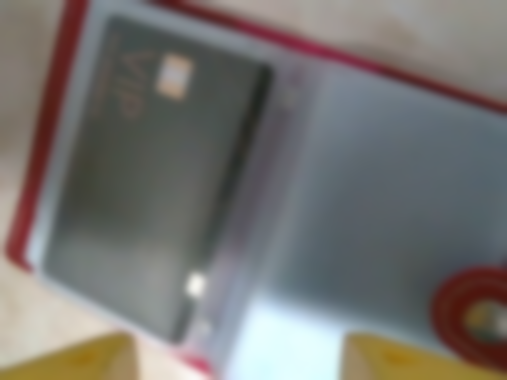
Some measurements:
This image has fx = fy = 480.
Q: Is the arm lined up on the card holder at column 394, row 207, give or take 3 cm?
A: No
